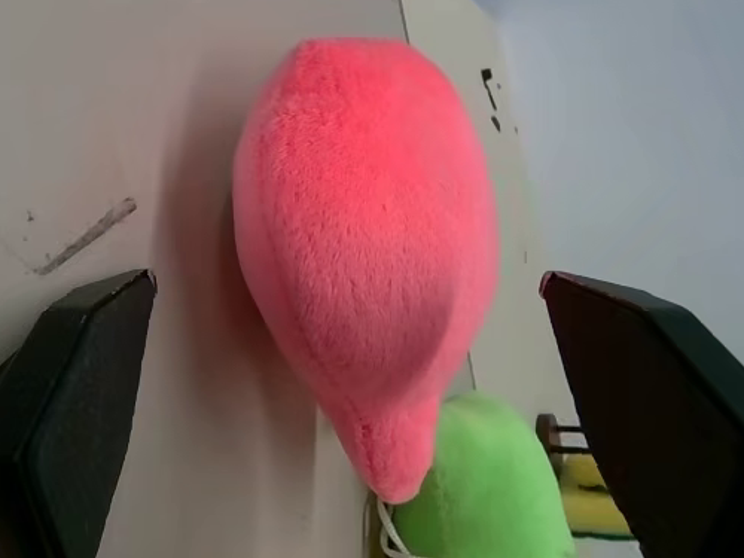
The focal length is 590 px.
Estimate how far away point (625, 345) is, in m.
0.079
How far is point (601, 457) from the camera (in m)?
0.084
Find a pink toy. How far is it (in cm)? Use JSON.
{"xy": [363, 206], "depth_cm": 10.4}
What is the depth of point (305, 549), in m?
0.149
